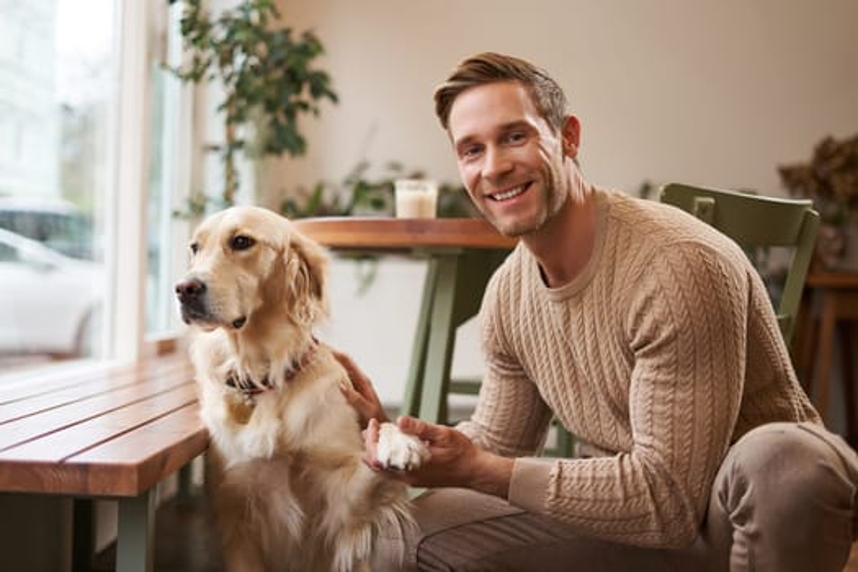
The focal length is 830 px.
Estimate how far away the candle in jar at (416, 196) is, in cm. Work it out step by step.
Opposite edges: (394, 197), (438, 197)
Actual size ~ 11.1 cm
Apparent size = 438 - 394 = 44 px
Distance from the camera = focal length * actual size / apparent size = 830 * 11.1 / 44 = 209.4 cm
